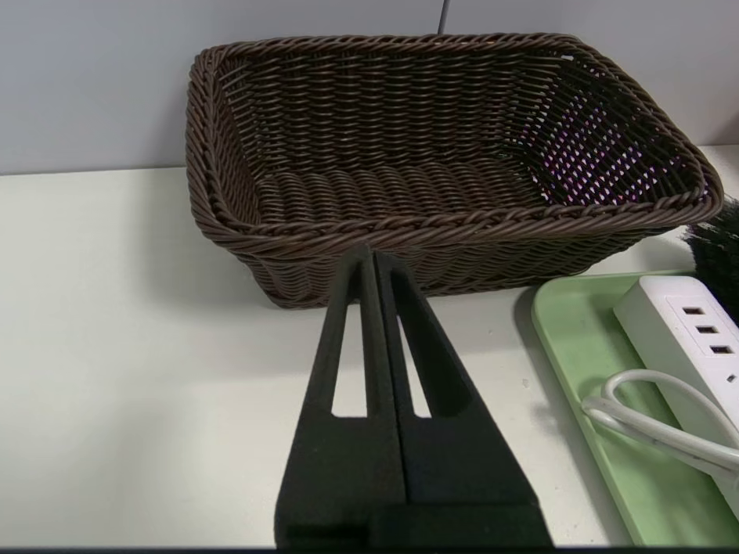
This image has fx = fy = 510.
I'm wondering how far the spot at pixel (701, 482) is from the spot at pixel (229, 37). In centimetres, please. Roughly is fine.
Just about 40 centimetres.
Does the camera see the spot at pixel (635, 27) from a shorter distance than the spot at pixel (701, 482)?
Nope
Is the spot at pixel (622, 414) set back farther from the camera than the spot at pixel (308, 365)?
Nope
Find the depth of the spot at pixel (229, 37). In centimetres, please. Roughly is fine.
It's about 35 centimetres away.
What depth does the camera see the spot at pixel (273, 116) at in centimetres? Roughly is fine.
Depth: 38 centimetres.
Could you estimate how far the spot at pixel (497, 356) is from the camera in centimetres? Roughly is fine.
The spot at pixel (497, 356) sits about 33 centimetres away.
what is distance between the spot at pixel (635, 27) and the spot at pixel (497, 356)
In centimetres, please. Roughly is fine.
approx 29 centimetres
